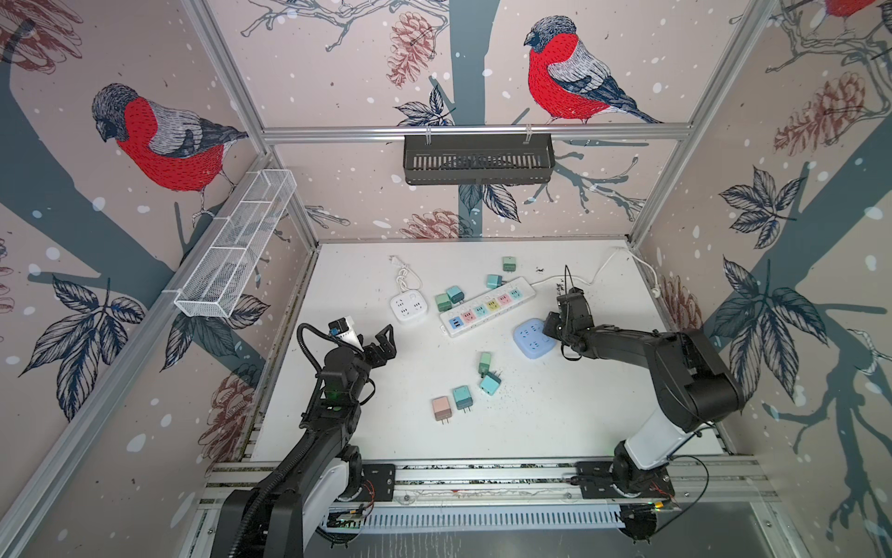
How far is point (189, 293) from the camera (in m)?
0.669
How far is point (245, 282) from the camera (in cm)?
72.2
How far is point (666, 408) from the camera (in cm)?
49.9
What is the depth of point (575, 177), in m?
1.093
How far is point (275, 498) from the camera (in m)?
0.441
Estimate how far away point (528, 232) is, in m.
1.258
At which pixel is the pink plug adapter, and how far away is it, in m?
(442, 410), 0.833 m
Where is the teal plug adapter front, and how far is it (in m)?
(464, 400), 0.842 m
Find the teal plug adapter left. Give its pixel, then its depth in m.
(456, 295), 1.055 m
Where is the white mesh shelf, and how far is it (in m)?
(204, 294), 0.701 m
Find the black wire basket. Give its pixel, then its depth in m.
(440, 161), 1.079 m
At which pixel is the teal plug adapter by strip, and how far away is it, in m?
(493, 281), 1.090 m
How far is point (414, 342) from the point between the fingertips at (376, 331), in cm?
14.9
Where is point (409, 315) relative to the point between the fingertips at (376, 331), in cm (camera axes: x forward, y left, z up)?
13.8, -6.7, 2.0
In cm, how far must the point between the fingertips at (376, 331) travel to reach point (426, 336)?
17.4
